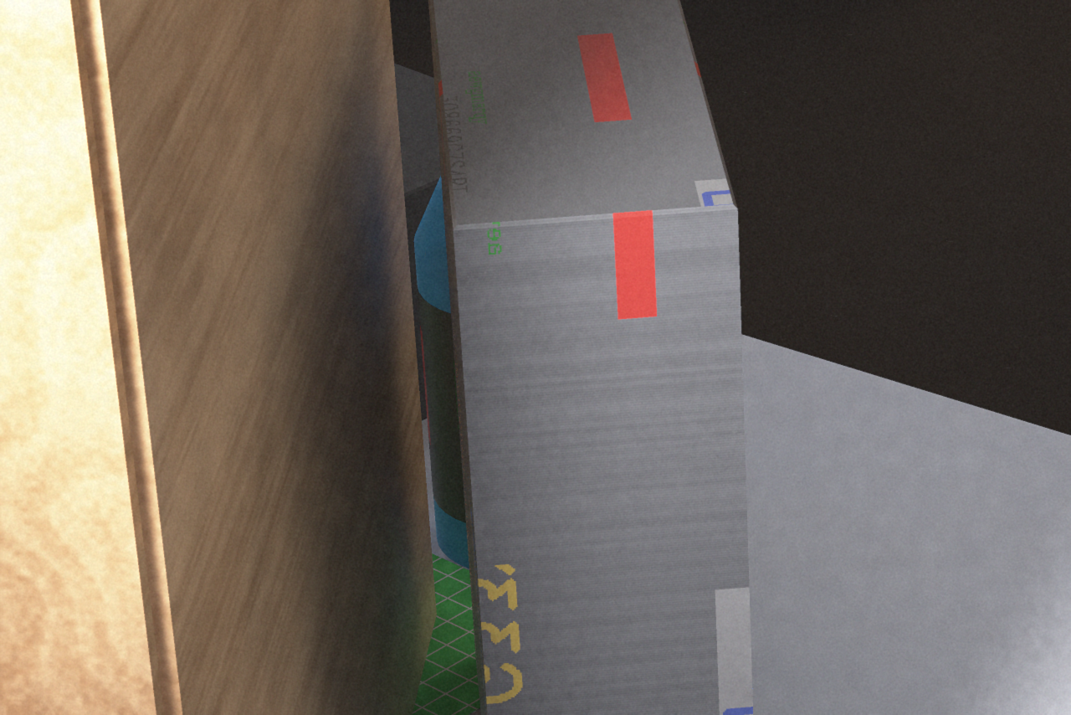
The surface at [240, 640] and the surface at [861, 29] are 318.6cm apart.
From the lens, the surface at [876, 179] is about 349.2cm away.
Out of the surface at [557, 82] and the surface at [759, 567], closest to the camera is the surface at [557, 82].
In this image, the depth of the surface at [240, 640] is roughly 71.3cm.
From where the picture was taken, the surface at [861, 29] is about 384.5cm away.
